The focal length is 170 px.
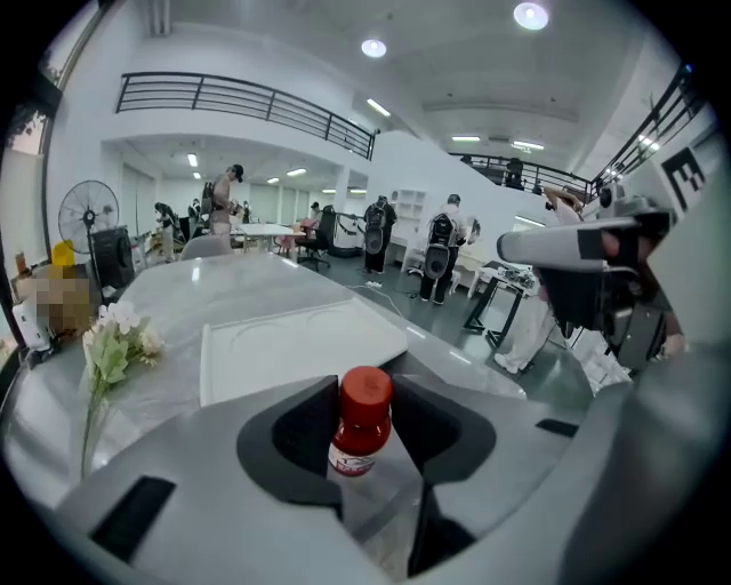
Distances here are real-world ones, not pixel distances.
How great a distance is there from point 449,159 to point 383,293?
3.499 meters

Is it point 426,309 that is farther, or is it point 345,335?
point 426,309

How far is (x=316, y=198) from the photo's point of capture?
19.457 ft

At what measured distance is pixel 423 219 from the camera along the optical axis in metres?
3.863

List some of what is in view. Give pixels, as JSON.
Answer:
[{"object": "small bottle", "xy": [363, 417]}]

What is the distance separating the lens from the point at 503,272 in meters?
1.627

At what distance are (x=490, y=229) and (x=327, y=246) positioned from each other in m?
3.394

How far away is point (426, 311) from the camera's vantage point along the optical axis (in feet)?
7.876

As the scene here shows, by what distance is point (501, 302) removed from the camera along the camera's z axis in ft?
10.951

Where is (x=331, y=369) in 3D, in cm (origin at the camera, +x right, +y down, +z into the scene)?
(-3.6, 8.4, 17.7)

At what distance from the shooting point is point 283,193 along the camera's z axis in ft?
17.940

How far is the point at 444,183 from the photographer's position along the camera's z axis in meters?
3.375

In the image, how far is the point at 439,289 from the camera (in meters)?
2.713

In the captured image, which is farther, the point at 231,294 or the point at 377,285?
the point at 377,285

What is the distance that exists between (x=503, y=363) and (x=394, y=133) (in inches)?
224.89

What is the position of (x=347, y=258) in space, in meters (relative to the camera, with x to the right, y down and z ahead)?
(-0.436, -0.863, 4.371)

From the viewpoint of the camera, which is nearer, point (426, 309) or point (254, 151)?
point (426, 309)

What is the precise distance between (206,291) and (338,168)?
5.191 metres
